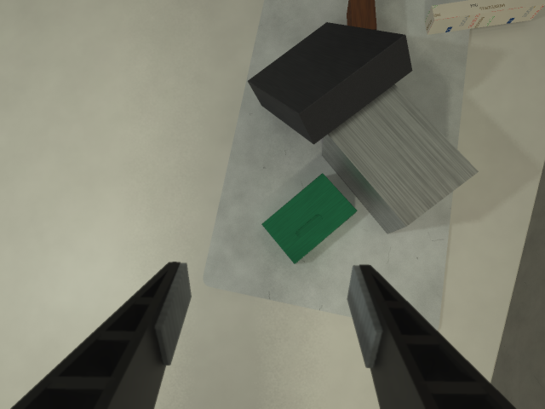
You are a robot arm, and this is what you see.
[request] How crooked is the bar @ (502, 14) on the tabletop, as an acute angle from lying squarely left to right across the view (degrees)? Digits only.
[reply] 4
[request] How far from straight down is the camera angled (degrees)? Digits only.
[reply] 12
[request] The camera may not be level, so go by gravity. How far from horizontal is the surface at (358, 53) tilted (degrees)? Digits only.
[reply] 37
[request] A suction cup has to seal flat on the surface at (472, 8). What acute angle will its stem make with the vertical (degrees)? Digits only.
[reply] 0
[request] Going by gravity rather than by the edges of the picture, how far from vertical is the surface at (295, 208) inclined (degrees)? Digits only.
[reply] 90
